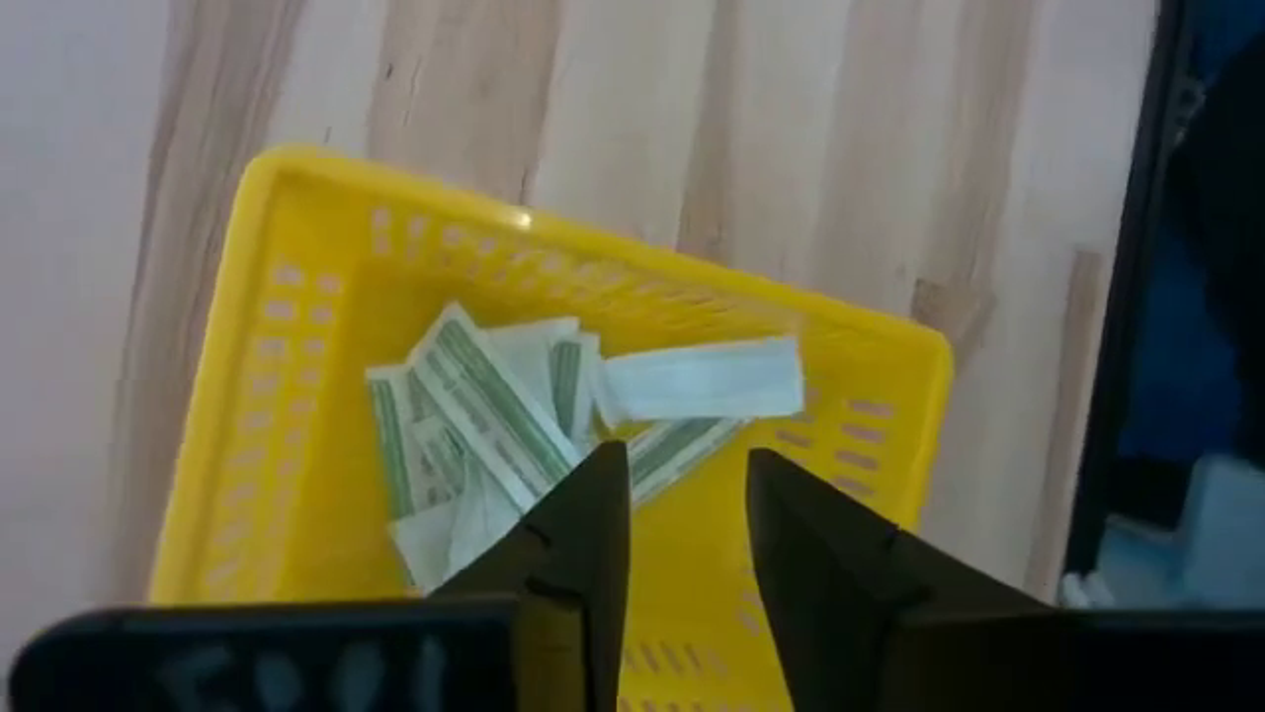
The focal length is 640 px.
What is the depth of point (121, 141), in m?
0.141
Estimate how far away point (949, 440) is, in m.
0.230
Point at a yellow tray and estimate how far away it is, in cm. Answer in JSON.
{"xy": [299, 220], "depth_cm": 11.4}
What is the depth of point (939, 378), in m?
0.150
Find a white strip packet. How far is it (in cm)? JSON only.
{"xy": [696, 376], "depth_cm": 16.5}
